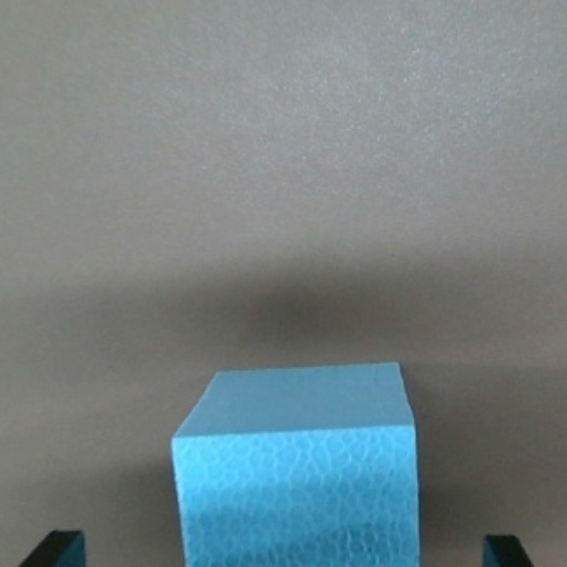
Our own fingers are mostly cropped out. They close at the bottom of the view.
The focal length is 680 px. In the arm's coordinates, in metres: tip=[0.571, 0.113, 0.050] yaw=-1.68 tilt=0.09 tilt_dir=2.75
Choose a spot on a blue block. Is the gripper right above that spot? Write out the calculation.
Blue block: at (294, 460)
Spot straight below the gripper: (286, 547)
Gap right in the picture ≈ 0.003 m
Gap up in the picture ≈ 0.026 m
Picture right, in the arm's axes = (cos(yaw), sin(yaw)) = (cos(-1.68), sin(-1.68)) = (-0.109, -0.994)
Picture up, in the arm's axes = (-sin(yaw), cos(yaw)) = (0.994, -0.109)
Move = gap right × picture right + gap up × picture up = 0.003 × (-0.109, -0.994) + 0.026 × (0.994, -0.109) = (0.026, -0.006) m
Target = tip + move = (0.571, 0.113) + (0.026, -0.006) = (0.597, 0.107) m
Length of the move = √(0.026² + (-0.006)²) = 0.027 m
Lined up (within 0.02 m)? 0.027 ≥ 0.02, so no
